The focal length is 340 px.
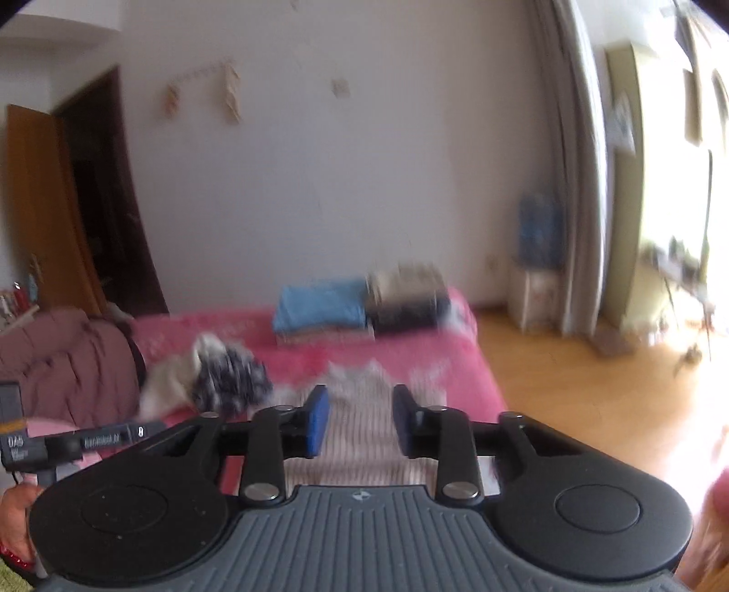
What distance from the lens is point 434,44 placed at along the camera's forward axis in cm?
133.2

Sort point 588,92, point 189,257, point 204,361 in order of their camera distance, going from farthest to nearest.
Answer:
point 189,257 > point 588,92 > point 204,361

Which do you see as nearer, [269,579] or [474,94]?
[269,579]

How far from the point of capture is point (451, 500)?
2.13 inches

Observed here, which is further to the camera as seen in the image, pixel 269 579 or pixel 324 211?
pixel 324 211

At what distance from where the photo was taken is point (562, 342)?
1643 millimetres

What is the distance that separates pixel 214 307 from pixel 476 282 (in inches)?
64.89

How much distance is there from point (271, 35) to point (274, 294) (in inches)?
60.61

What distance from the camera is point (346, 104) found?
1.52 meters

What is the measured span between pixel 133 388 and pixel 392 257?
1481mm

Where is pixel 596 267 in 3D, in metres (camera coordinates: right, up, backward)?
(1.166, 0.212, -1.395)

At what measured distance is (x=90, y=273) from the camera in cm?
190.7

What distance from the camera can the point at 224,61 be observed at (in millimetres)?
1392

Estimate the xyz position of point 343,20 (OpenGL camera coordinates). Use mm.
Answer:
(-92, 1498, -1287)

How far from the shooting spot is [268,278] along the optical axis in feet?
6.51

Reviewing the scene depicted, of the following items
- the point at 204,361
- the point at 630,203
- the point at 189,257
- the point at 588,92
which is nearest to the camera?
the point at 204,361

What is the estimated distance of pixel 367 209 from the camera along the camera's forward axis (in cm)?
177.7

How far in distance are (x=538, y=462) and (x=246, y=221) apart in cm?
196.6

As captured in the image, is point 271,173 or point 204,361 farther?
point 271,173

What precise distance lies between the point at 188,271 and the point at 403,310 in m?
1.58

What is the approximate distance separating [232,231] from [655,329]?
2.62 meters

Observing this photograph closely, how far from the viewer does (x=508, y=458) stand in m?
0.07

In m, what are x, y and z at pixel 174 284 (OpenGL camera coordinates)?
(-1.242, 0.169, -2.023)
